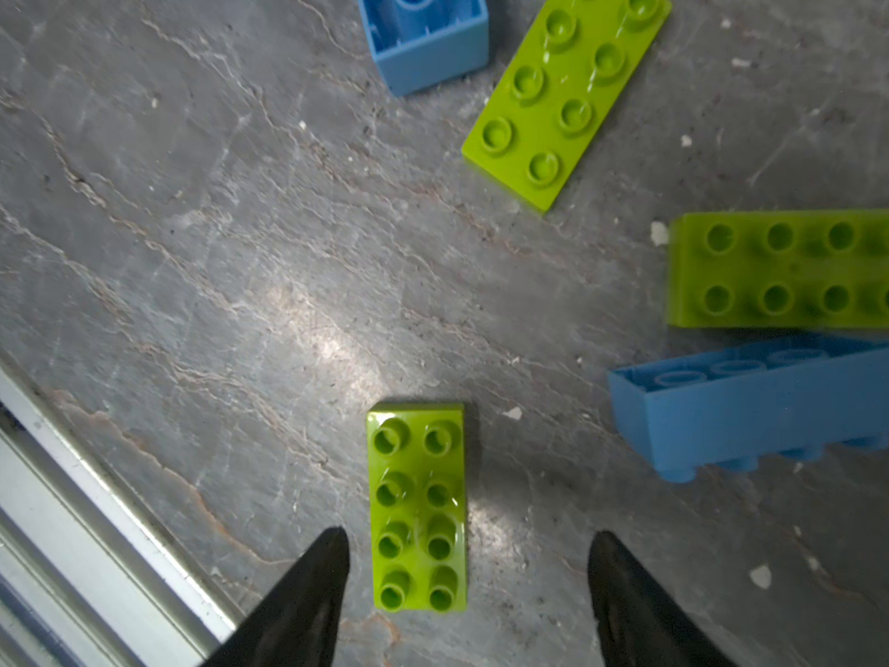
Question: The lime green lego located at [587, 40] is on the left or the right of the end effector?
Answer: right

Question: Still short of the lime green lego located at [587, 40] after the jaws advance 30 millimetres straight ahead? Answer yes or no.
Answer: Yes

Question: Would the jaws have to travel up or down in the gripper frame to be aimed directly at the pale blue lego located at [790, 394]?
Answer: Go up.

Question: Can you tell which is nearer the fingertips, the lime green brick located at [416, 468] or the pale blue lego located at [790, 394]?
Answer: The lime green brick is nearest.

